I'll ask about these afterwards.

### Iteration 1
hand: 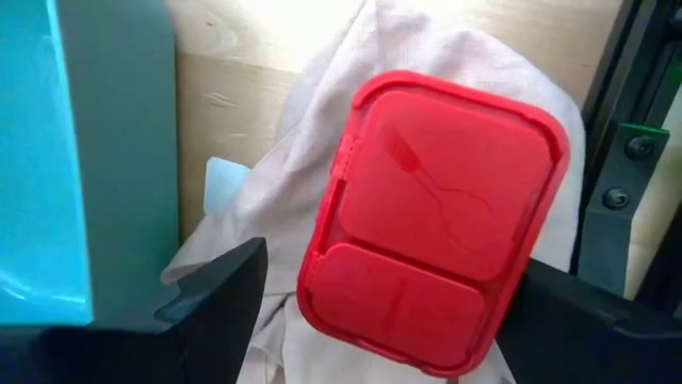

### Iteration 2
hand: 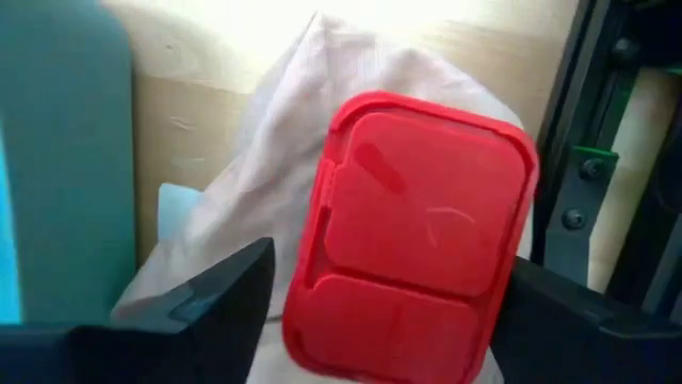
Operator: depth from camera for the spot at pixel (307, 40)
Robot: 5.9 inches
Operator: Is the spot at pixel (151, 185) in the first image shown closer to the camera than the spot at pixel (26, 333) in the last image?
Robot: no
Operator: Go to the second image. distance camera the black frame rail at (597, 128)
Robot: 5.5 inches
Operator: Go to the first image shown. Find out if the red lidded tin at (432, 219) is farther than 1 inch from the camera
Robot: yes
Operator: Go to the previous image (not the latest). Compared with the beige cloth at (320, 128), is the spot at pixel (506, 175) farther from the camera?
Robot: no
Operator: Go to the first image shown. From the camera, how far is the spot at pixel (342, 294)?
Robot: 3.3 inches
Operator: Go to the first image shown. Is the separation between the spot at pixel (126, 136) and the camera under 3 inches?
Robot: no
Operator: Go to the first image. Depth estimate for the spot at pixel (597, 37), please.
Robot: 5.8 inches
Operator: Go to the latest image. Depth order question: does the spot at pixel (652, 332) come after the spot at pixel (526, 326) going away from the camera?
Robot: no
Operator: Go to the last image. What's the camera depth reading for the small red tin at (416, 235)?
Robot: 3.1 inches
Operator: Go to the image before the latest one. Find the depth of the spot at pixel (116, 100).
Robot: 4.6 inches
